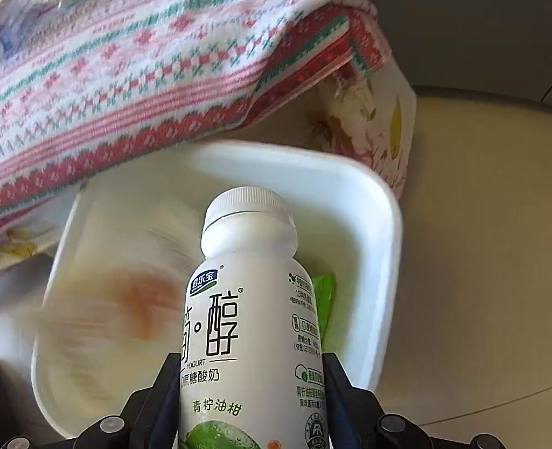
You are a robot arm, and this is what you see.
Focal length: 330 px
| pixel of the white bottle | (x=251, y=383) |
| the point at (x=468, y=142) z distance from camera (metres) | 0.50 |
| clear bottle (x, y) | can't see any clear bottle |
| depth of the point at (x=416, y=268) (metres) | 0.43 |
